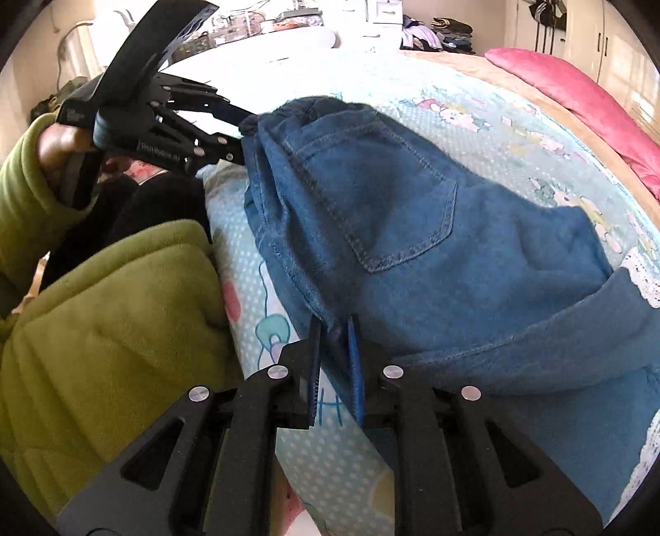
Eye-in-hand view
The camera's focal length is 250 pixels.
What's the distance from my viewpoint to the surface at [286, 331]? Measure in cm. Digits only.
13.9

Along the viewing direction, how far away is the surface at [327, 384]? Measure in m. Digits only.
0.112

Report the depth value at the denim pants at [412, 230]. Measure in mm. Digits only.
139

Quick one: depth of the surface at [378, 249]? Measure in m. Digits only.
0.136

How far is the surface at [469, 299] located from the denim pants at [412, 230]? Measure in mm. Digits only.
50

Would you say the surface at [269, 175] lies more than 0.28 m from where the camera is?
No

